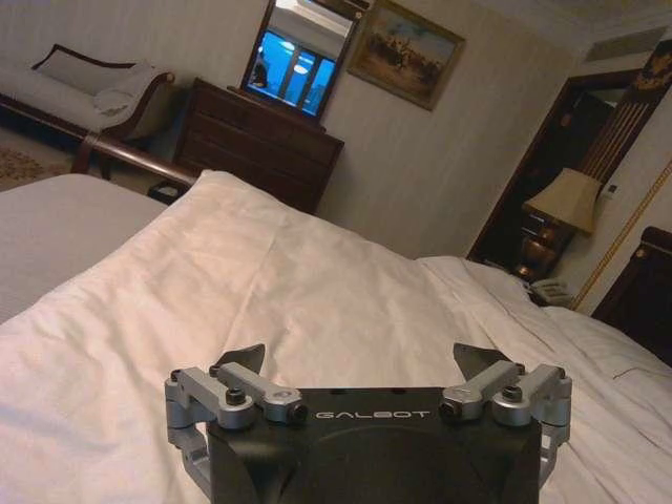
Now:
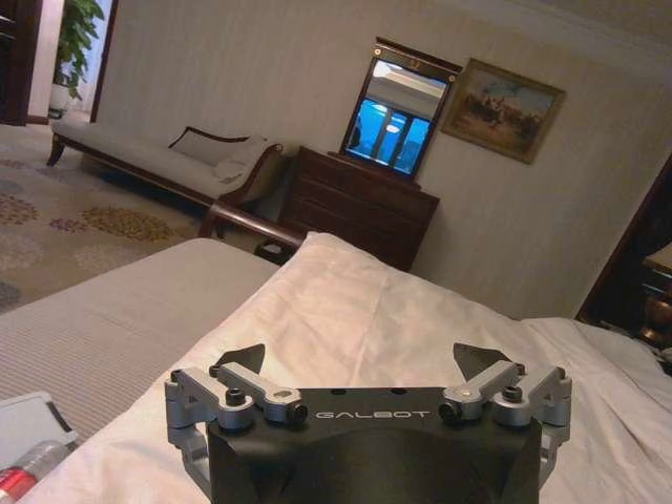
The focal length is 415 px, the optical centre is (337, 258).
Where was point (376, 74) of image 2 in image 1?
[280, 4]
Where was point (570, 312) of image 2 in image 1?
[463, 252]
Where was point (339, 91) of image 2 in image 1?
[239, 18]
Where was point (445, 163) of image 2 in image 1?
[351, 105]
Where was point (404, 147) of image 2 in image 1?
[312, 88]
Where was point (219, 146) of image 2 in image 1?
[98, 72]
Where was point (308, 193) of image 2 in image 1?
[206, 131]
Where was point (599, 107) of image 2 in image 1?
[494, 58]
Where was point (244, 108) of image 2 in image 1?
[127, 29]
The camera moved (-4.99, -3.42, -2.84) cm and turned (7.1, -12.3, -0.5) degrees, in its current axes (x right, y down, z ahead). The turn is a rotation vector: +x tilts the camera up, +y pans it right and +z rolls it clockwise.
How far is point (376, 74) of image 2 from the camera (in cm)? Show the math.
Match in image 1: (280, 4)
Lens distortion: small
Corrected for the turn = (280, 4) rotated by (-7.1, 12.3, 0.5) degrees = (372, 71)
Parallax in x = 372 − 376 = -4 px, too small to triangulate
Depth ≈ 343.4 cm
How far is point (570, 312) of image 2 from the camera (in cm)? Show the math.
Match in image 1: (463, 252)
Lens distortion: small
Corrected for the turn = (463, 252) rotated by (-7.1, 12.3, 0.5) degrees = (570, 307)
Parallax in y = 307 − 312 = -5 px, too small to triangulate
Depth ≈ 365.2 cm
